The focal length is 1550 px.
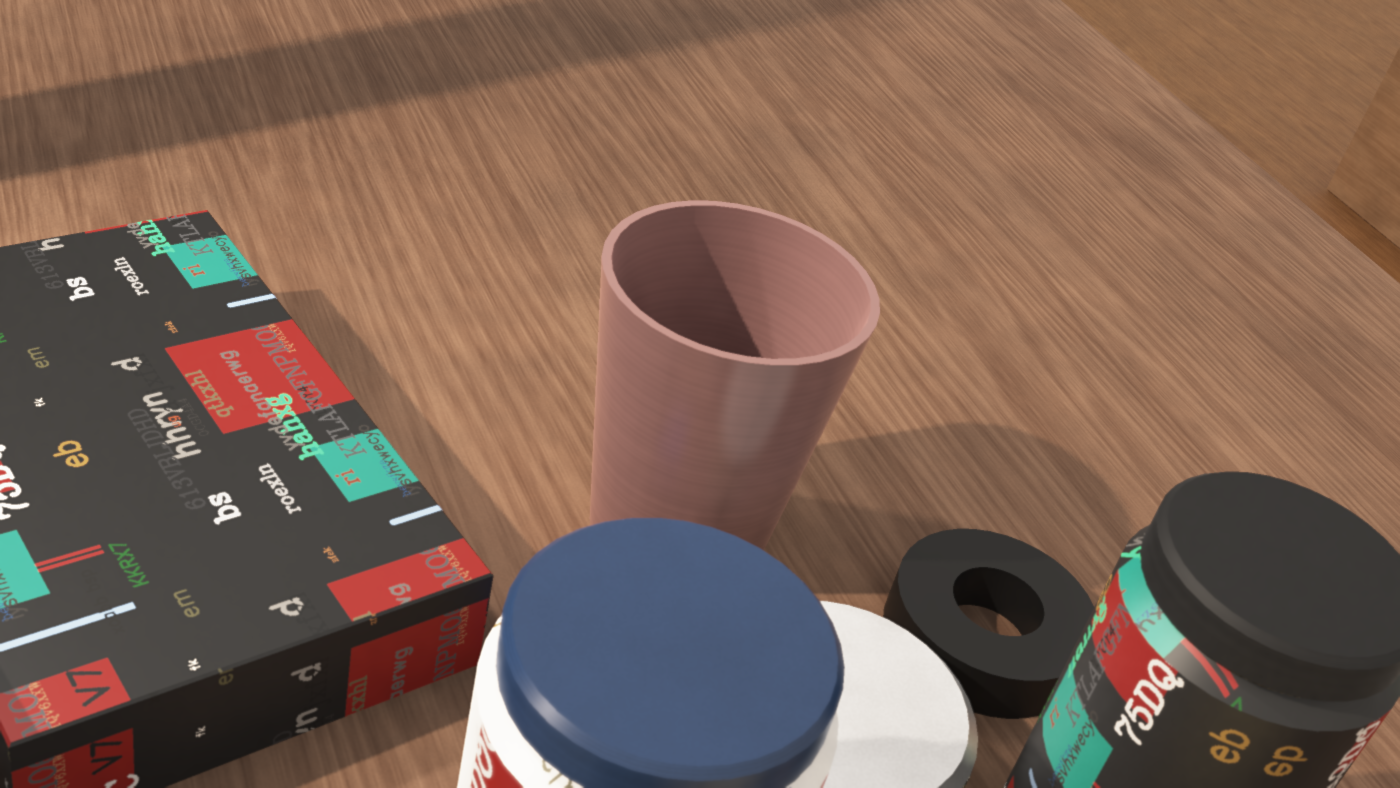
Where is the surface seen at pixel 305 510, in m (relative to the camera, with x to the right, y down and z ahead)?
(-0.118, 0.035, 0.463)

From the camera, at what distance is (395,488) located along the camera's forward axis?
18.82 inches

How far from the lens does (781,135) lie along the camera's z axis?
80.0 centimetres

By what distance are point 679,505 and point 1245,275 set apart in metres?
0.412

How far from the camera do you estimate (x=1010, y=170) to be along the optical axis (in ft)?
2.692

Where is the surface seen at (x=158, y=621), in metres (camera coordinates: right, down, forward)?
(-0.146, 0.061, 0.419)

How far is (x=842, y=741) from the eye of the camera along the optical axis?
44.2 cm

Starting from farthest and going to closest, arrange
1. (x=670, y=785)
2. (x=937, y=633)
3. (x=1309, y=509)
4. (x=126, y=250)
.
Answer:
(x=126, y=250) → (x=937, y=633) → (x=1309, y=509) → (x=670, y=785)

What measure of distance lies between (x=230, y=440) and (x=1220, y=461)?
40.1 centimetres

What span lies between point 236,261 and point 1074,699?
1.075 ft

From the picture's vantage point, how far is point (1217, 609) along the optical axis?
355 millimetres

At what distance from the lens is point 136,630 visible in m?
0.415

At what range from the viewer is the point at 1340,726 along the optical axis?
36.0 cm

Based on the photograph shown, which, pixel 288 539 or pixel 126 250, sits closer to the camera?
pixel 288 539

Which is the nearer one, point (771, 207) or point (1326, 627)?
point (1326, 627)

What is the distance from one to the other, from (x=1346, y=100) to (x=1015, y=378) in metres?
2.688

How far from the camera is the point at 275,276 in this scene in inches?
24.38
